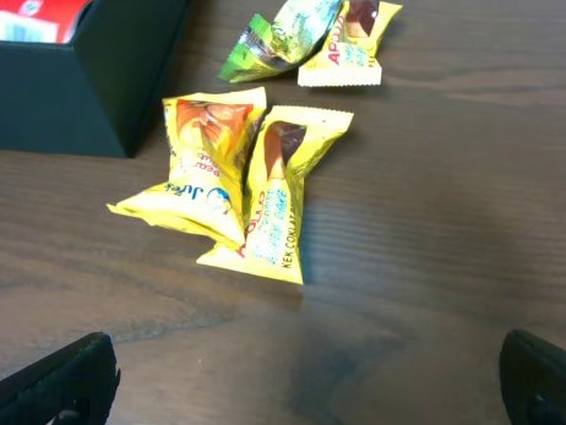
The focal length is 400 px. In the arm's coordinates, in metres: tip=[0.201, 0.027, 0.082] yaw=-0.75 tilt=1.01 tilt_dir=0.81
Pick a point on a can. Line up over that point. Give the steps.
Can: at (39, 21)
Spot straight below the gripper: (296, 415)
Gap right in the image ≈ -0.129 m
Gap up in the image ≈ 0.162 m
Image right, in the arm's axes = (cos(yaw), sin(yaw)) = (cos(-0.75), sin(-0.75)) = (0.732, -0.682)
Image up, in the arm's axes = (-sin(yaw), cos(yaw)) = (0.682, 0.732)
Move = gap right · image right + gap up · image up = -0.129 · (0.732, -0.682) + 0.162 · (0.682, 0.732) = (0.016, 0.207) m
Target = tip + move = (0.201, 0.027) + (0.016, 0.207) = (0.217, 0.234) m
Length of the move = √(0.016² + 0.207²) = 0.208 m
Lined up before moving (within 0.02 m)? 0.208 ≥ 0.02, so no
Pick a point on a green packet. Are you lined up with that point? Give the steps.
Green packet: at (273, 47)
Spot straight below the gripper: (296, 415)
Gap right in the image ≈ -0.019 m
Gap up in the image ≈ 0.211 m
Image right, in the arm's axes = (cos(yaw), sin(yaw)) = (cos(-0.75), sin(-0.75)) = (0.732, -0.682)
Image up, in the arm's axes = (-sin(yaw), cos(yaw)) = (0.682, 0.732)
Move = gap right · image right + gap up · image up = -0.019 · (0.732, -0.682) + 0.211 · (0.682, 0.732) = (0.130, 0.167) m
Target = tip + move = (0.201, 0.027) + (0.130, 0.167) = (0.331, 0.194) m
Length of the move = √(0.130² + 0.167²) = 0.212 m
Lined up (within 0.02 m)? 0.212 ≥ 0.02, so no
